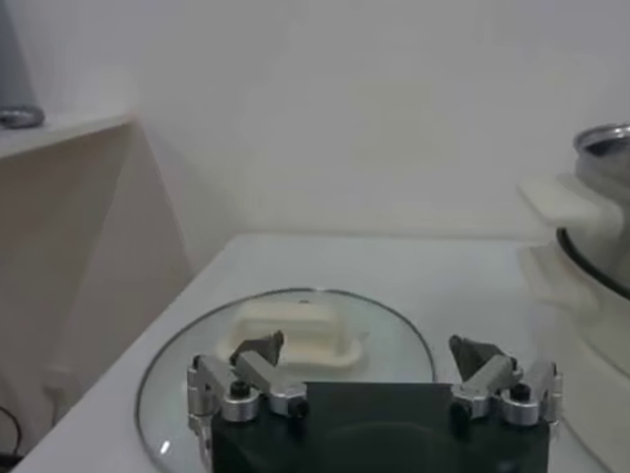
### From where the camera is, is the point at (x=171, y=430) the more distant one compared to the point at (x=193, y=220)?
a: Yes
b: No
b

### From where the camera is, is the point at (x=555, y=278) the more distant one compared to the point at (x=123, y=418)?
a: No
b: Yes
a

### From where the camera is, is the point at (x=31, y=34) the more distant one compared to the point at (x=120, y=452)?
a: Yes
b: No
a

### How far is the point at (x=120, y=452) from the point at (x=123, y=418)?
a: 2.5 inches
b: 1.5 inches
b

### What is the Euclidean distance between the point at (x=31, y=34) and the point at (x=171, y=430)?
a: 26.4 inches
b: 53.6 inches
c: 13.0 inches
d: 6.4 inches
a

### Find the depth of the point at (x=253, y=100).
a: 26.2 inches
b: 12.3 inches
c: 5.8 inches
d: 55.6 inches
a

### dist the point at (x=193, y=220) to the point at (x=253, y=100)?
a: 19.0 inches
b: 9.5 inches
b

